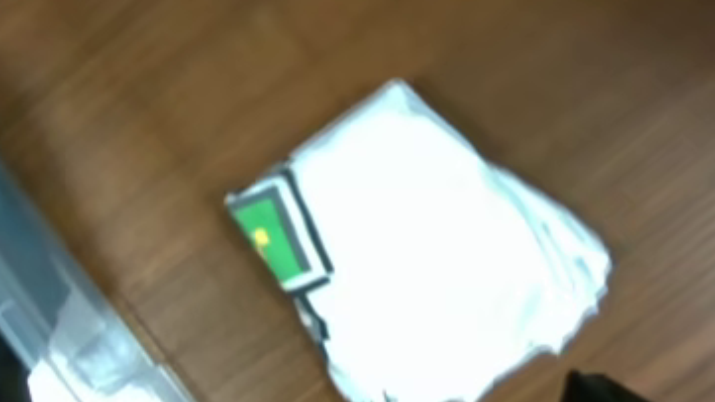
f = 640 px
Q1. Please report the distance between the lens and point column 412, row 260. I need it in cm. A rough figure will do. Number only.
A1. 38

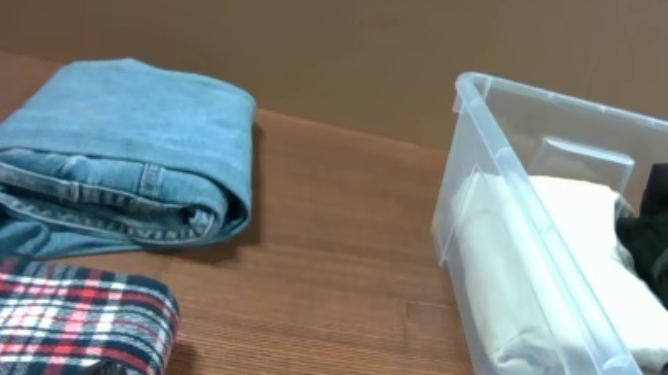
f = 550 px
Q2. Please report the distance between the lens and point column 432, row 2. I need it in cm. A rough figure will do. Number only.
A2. 54

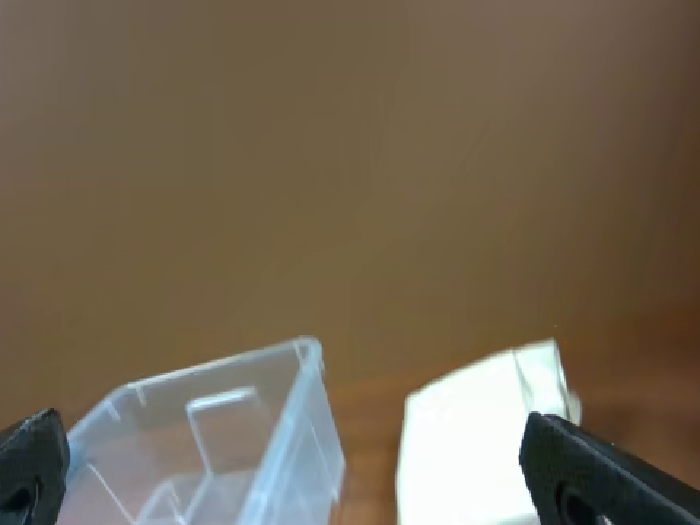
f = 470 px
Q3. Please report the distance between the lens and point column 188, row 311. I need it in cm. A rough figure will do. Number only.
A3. 66

